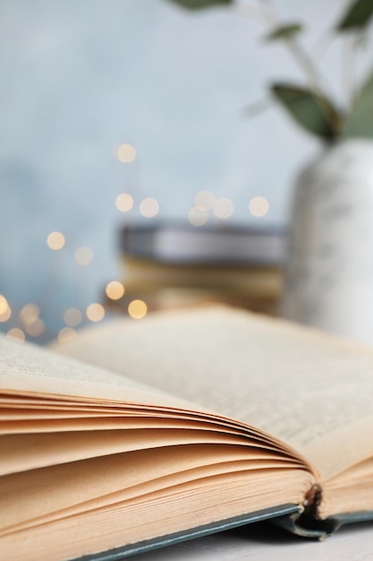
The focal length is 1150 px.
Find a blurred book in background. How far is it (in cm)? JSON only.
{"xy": [200, 265], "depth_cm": 100.0}
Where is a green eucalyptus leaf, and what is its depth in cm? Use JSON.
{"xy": [309, 109], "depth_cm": 87.6}
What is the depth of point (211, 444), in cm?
53.2
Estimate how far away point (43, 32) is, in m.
1.305
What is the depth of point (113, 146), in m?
1.326
